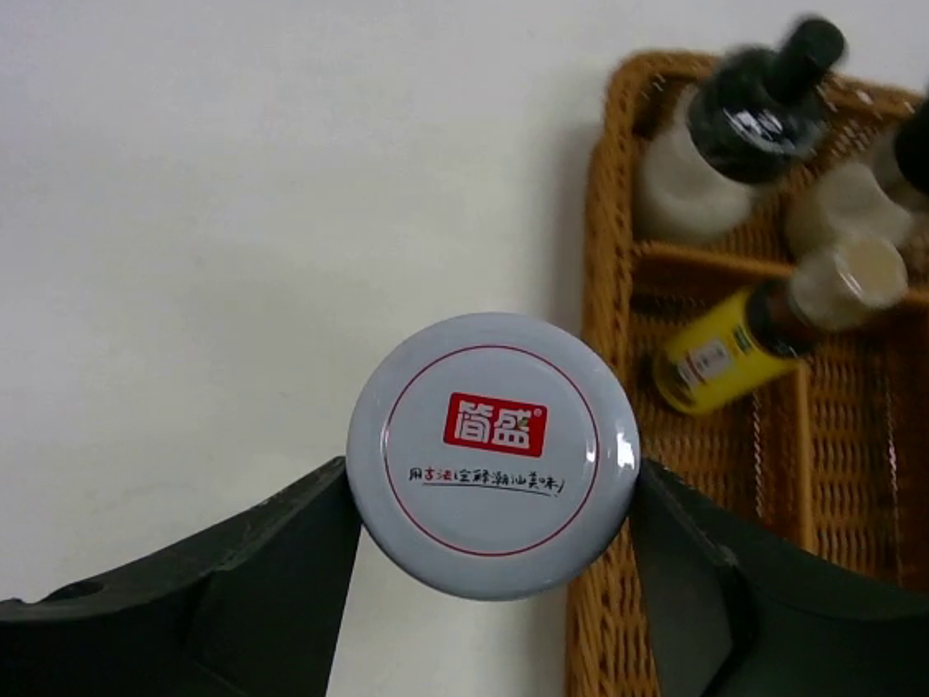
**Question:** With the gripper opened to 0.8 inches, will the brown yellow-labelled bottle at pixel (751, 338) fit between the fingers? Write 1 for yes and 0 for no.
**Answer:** 0

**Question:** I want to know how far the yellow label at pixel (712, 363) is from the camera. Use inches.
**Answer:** 11.4 inches

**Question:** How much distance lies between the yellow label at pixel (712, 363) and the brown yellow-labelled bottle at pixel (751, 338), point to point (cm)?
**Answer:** 3.1 centimetres

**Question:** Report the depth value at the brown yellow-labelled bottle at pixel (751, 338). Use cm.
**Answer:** 26.0 centimetres

